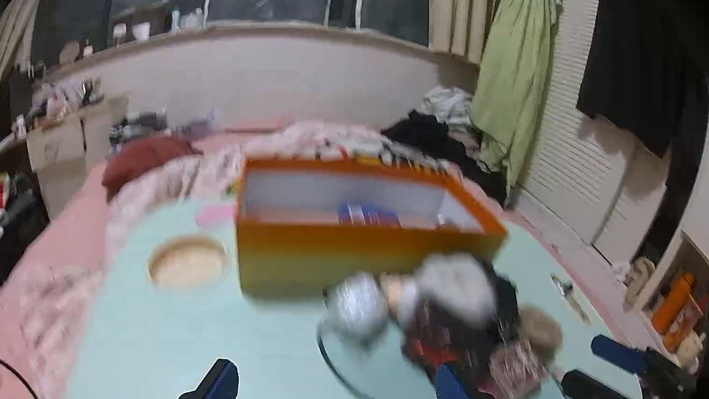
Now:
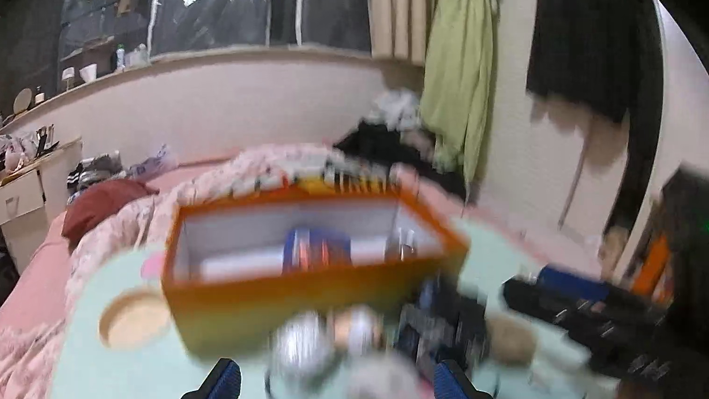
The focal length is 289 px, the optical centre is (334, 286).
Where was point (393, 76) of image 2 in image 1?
[447, 73]
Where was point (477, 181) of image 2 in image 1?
[518, 187]
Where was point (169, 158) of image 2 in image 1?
[216, 123]
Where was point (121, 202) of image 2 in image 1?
[167, 157]
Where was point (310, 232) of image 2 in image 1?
[368, 204]
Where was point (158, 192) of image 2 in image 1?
[202, 153]
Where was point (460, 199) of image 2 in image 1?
[498, 203]
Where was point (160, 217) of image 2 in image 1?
[205, 176]
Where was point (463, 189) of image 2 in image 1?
[504, 193]
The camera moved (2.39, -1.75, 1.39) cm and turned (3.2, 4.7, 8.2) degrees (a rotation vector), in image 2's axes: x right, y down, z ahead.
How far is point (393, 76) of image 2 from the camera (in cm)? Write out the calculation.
Match in image 1: (447, 73)
Lens distortion: too large to triangulate
Depth by eye ≈ 123.0 cm
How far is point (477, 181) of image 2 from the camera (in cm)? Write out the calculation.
Match in image 1: (518, 187)
Lens distortion: too large to triangulate
Depth by eye ≈ 114.0 cm
